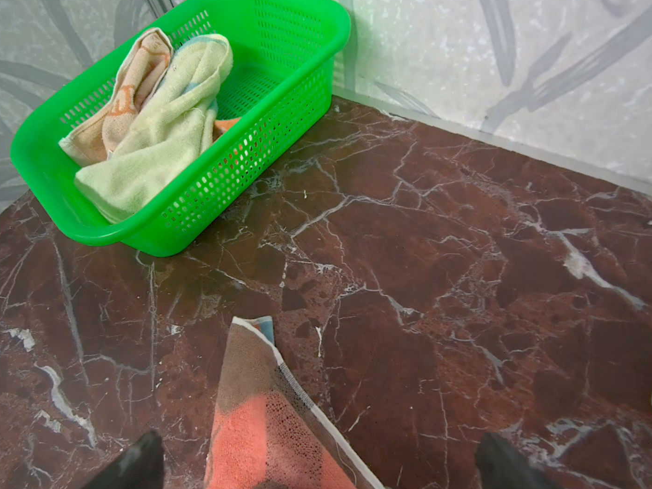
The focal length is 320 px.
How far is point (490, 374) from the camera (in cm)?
26.0
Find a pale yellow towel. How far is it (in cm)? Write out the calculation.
Position in the image: (171, 130)
Opposite edges: (101, 212), (231, 51)
Span in the image = √((231 − 101)² + (212 − 51)²) = 207 px
Actual span ≈ 25.8 cm
Distance = focal length × actual span / span in the image = 320 × 25.8 / 207 = 39.9 cm
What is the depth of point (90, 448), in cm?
29.2
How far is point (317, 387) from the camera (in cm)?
28.0
